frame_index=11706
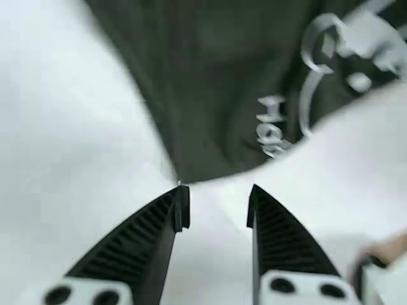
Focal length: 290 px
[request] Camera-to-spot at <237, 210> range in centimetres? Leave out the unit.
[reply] 24.6
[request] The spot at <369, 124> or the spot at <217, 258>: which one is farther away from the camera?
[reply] spot at <217, 258>
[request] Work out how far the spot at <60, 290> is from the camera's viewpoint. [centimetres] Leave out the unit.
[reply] 7.3
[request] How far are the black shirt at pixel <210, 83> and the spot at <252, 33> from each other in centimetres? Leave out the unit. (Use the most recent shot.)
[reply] 4.3
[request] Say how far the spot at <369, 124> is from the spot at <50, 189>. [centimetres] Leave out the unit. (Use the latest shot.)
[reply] 26.3
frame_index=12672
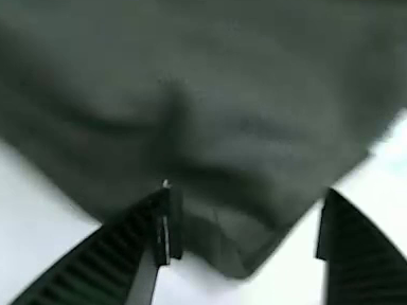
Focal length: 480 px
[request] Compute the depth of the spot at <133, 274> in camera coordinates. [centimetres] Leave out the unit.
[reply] 9.9
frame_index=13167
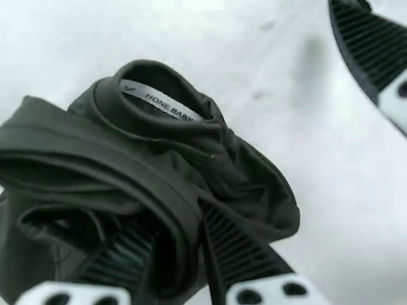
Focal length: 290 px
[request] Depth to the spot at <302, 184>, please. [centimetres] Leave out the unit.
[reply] 17.3
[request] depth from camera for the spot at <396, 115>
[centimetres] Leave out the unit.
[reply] 7.9
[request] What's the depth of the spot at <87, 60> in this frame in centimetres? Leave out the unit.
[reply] 14.8
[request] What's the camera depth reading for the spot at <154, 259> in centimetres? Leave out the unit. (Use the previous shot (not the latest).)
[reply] 11.7
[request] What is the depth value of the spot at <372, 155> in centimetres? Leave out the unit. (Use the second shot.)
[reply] 16.9
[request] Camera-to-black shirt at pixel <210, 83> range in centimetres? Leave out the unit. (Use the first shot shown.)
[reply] 20.6
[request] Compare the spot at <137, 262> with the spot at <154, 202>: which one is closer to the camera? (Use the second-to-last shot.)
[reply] spot at <137, 262>
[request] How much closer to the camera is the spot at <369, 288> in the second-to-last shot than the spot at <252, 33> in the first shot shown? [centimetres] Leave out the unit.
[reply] 10.1
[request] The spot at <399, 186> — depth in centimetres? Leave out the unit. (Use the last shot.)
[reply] 17.3
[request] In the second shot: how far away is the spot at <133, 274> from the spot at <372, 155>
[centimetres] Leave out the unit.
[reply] 10.4
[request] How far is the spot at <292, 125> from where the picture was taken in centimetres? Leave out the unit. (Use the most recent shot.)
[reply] 16.0
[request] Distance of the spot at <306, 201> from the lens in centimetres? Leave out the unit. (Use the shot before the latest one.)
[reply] 17.1
